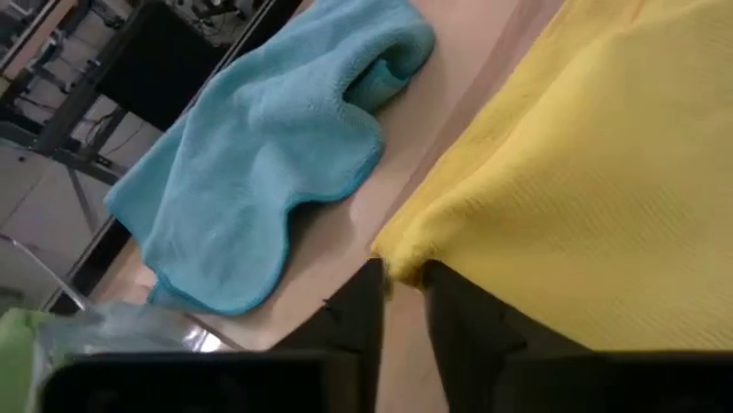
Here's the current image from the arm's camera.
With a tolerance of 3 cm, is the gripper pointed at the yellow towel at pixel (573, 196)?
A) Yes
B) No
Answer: B
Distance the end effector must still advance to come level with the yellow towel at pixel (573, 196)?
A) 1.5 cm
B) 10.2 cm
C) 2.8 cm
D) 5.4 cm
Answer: A
